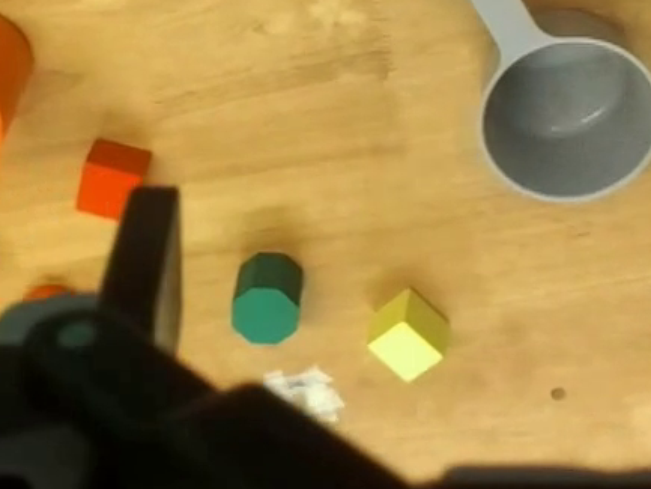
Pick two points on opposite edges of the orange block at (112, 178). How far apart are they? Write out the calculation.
Real span: about 4.0 cm
Edge pixels: (102, 215), (122, 144)
Span in pixels = sqrt((122 - 102)^2 + (215 - 144)^2) = 74 px
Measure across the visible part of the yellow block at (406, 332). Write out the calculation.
Real span: about 4.3 cm
Edge pixels: (381, 309), (438, 362)
Span in pixels = sqrt((438 - 381)^2 + (362 - 309)^2) = 78 px
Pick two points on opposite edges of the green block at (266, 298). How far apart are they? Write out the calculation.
Real span: about 5.1 cm
Edge pixels: (262, 344), (271, 253)
Span in pixels = sqrt((271 - 262)^2 + (344 - 253)^2) = 91 px
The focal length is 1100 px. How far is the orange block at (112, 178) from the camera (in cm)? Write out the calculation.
Depth = focal length * real span / span in pixels = 1100 * 4.0 / 74 = 59.5 cm
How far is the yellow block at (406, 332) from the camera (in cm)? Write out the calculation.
Depth = focal length * real span / span in pixels = 1100 * 4.3 / 78 = 60.6 cm
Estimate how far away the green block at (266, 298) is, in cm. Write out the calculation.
Depth = focal length * real span / span in pixels = 1100 * 5.1 / 91 = 61.6 cm
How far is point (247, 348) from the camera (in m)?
0.672
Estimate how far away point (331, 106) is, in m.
0.595
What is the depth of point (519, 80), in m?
0.574
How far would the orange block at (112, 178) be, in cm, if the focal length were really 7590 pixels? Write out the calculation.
Depth = focal length * real span / span in pixels = 7590 * 4.0 / 74 = 410.3 cm
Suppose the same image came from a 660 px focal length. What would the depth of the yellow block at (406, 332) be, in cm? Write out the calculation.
Depth = focal length * real span / span in pixels = 660 * 4.3 / 78 = 36.4 cm
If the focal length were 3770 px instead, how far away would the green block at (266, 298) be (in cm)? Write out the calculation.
Depth = focal length * real span / span in pixels = 3770 * 5.1 / 91 = 211.3 cm
